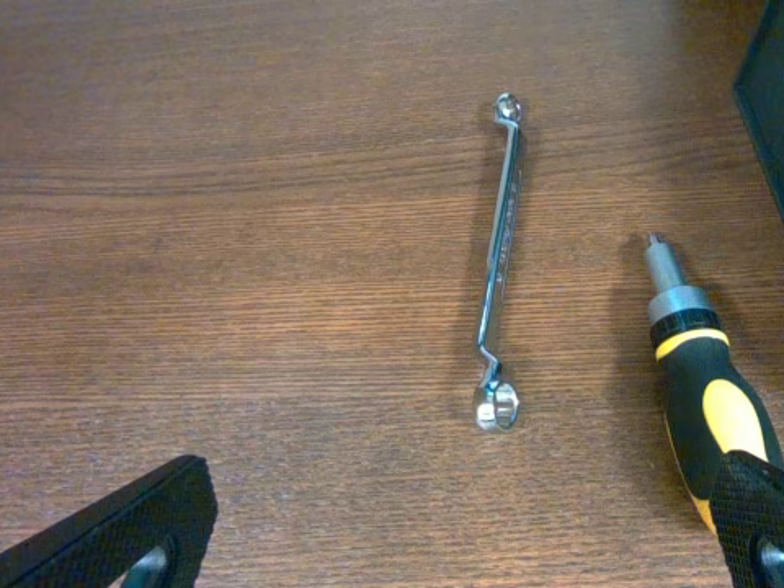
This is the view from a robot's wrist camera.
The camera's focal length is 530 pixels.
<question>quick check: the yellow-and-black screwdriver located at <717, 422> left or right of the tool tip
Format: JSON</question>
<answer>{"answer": "right"}</answer>
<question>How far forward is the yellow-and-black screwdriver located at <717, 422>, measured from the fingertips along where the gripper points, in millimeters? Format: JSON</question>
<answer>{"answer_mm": 55}</answer>
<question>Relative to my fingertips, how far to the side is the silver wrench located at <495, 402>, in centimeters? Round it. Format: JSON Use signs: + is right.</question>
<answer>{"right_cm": 1}</answer>
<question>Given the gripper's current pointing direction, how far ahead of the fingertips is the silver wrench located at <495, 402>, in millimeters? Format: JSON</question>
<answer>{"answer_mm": 86}</answer>
